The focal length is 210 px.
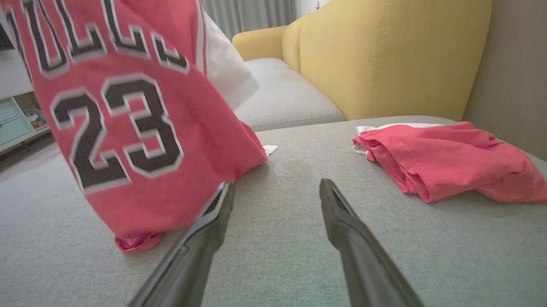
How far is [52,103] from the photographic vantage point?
6.36 inches

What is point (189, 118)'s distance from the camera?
210 mm

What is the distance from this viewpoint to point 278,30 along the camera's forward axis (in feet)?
8.070

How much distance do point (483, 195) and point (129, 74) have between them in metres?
0.366

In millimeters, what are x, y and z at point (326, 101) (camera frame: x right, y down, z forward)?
(175, -229, 698)

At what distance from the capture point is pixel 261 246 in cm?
19.5

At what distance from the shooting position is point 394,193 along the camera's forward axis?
232 millimetres

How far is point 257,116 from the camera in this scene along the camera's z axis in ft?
2.070

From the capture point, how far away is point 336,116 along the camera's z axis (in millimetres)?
633

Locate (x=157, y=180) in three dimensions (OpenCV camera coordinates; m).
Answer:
(-0.111, 0.009, 0.200)

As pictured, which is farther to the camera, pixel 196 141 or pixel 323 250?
pixel 196 141

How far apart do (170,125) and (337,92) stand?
664 mm

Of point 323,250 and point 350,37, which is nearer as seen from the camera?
point 323,250

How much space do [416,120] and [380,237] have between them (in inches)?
13.61

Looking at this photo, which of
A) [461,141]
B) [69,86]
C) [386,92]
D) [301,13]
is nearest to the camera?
[69,86]

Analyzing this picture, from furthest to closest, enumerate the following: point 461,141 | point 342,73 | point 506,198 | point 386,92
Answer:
point 342,73 > point 386,92 > point 461,141 > point 506,198

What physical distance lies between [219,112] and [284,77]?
3.122ft

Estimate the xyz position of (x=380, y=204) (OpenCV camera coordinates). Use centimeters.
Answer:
(11.2, 3.5, 22.1)

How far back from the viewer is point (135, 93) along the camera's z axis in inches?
7.16

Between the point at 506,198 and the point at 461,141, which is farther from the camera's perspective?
the point at 461,141

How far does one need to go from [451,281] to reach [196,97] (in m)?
0.266

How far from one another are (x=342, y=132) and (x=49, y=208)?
0.474 meters

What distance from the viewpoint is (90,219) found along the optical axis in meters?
0.255
